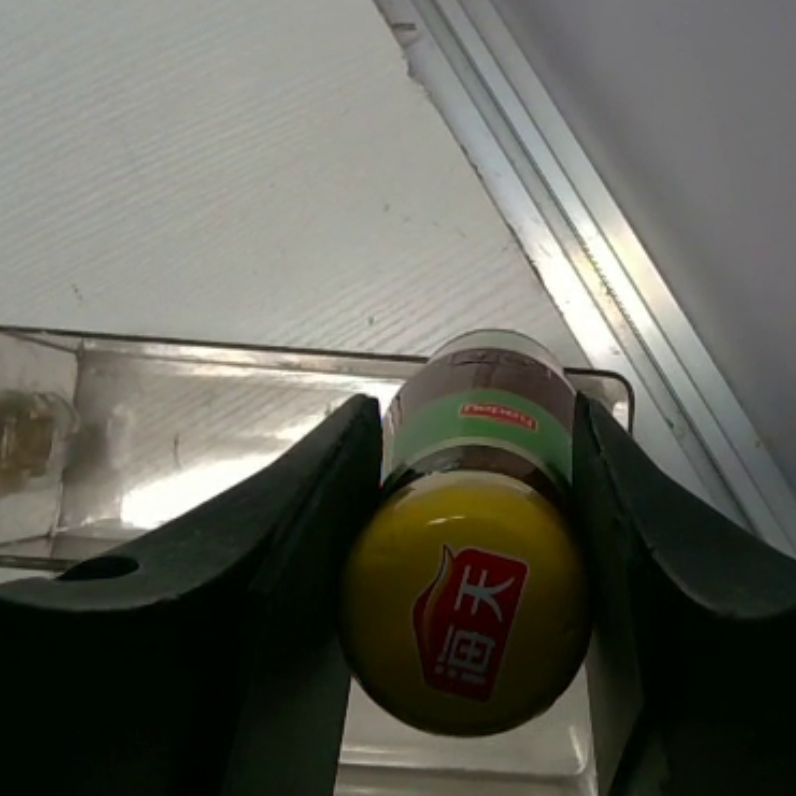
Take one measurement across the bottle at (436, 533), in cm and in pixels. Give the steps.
Real size ~ 2.6 cm
Edge pixels: (362, 533), (571, 533)
Size in the image = 571 - 362 = 209 px
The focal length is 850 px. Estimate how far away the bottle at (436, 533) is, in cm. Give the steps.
Depth = focal length * real size / size in the image = 850 * 2.6 / 209 = 10.6 cm
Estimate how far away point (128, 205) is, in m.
0.359
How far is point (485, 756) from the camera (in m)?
0.331
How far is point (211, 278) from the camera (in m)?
0.356
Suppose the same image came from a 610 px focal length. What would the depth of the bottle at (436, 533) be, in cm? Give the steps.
Depth = focal length * real size / size in the image = 610 * 2.6 / 209 = 7.6 cm
